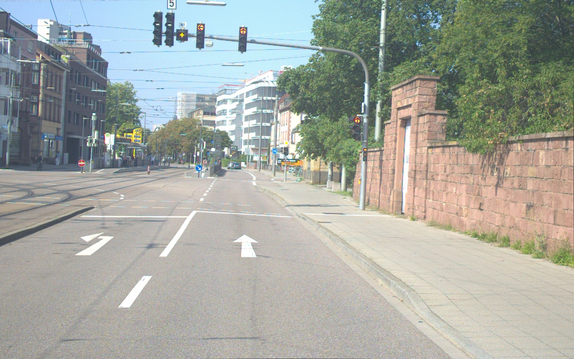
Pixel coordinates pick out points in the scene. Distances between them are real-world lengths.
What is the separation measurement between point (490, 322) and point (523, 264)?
5378mm

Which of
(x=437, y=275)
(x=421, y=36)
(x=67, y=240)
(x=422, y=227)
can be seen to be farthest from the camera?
(x=421, y=36)

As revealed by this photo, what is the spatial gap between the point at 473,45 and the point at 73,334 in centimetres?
2648

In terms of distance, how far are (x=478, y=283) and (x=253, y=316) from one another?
11.2ft

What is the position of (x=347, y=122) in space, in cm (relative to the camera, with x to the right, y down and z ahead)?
(355, -303, 5846)

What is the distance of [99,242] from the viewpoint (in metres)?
18.9

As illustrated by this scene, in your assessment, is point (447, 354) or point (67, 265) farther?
point (67, 265)

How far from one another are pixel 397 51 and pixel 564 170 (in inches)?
1191

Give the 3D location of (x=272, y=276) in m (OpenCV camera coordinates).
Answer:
(-0.17, 1.36, 13.91)

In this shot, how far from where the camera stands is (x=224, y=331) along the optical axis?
9276mm

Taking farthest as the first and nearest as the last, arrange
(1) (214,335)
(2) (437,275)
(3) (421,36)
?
(3) (421,36), (2) (437,275), (1) (214,335)

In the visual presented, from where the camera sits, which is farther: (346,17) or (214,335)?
(346,17)

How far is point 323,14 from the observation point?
47617mm

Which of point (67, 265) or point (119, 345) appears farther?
point (67, 265)

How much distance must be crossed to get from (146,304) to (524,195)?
29.3ft

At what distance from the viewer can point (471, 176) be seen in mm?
22109

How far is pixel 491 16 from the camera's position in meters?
33.8

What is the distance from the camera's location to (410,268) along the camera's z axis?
14122 millimetres

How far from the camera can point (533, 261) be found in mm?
15508

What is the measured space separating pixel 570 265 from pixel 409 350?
22.4 feet

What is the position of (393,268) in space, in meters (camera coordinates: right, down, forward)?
(1.48, 1.27, 14.06)

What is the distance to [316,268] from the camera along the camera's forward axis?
15.1 meters

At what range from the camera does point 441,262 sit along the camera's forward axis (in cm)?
1501
